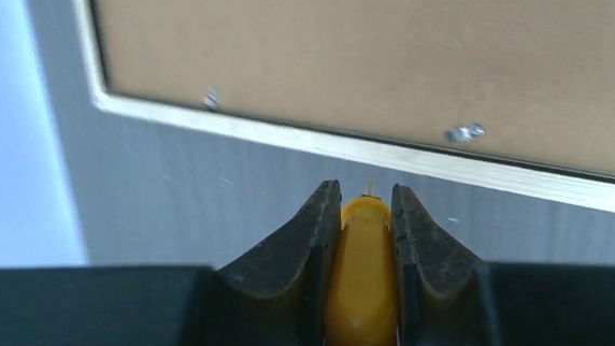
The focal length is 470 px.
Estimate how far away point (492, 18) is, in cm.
23.9
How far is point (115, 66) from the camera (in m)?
0.383
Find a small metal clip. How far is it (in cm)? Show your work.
Location: (467, 132)
Endpoints: (445, 138), (483, 130)
Size in the image = sqrt((483 - 445)**2 + (138 - 130)**2) = 39 px
Physical size ~ 2.2 cm
Depth = focal length * physical size / size in the image = 470 * 2.2 / 39 = 26.5 cm
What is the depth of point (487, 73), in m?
0.249
